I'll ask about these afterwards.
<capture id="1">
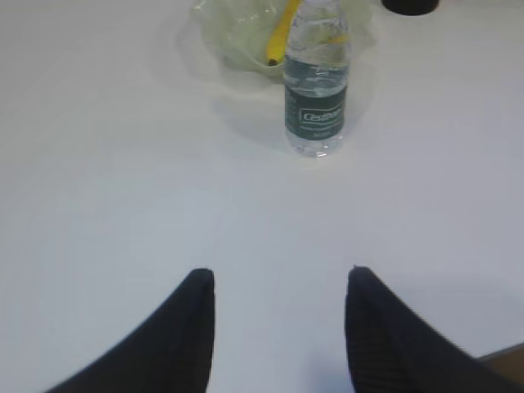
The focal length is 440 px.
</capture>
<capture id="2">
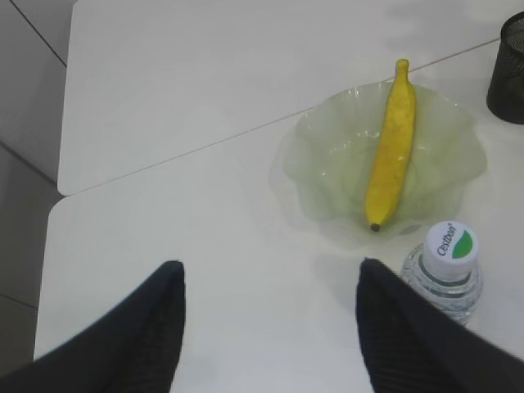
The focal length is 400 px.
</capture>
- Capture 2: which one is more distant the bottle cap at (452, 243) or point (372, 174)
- Point (372, 174)
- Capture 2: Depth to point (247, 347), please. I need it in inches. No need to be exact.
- 17 inches
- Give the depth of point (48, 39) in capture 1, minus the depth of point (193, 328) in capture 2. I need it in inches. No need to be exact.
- 6 inches
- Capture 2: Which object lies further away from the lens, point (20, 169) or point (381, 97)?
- Point (20, 169)
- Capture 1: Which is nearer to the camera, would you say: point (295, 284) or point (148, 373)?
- Point (148, 373)
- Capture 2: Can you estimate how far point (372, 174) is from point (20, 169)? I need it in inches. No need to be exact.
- 48 inches
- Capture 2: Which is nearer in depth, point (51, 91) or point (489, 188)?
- Point (489, 188)
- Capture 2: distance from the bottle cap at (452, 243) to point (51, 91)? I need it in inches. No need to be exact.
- 47 inches
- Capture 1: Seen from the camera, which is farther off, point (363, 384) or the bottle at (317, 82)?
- The bottle at (317, 82)
